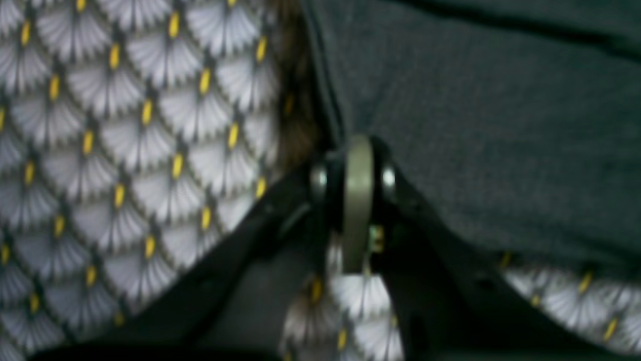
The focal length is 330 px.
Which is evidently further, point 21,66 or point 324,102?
point 21,66

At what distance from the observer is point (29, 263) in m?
0.154

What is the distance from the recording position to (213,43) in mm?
142

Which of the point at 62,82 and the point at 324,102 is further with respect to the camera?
the point at 62,82

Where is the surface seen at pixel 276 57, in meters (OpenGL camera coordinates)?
(-0.019, 0.052, -0.140)

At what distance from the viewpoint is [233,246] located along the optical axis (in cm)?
7.2

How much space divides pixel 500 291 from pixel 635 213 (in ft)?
0.394

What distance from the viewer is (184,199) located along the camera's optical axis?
0.488ft

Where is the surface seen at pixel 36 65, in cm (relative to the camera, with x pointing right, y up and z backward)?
(-12.0, 4.9, -14.6)

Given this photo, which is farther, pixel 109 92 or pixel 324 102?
pixel 109 92

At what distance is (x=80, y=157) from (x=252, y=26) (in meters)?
0.094

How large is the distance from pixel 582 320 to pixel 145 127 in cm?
21.6

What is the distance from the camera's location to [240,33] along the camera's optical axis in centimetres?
14.1

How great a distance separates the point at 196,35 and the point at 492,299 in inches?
5.71

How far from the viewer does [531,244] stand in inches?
5.20

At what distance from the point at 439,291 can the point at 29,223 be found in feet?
0.576

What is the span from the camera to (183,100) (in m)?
0.144

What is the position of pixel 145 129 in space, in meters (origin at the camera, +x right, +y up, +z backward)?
(-0.075, 0.022, -0.146)

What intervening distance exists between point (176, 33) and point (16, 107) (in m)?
0.076

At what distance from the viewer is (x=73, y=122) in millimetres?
147

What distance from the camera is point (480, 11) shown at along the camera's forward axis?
12.6 centimetres
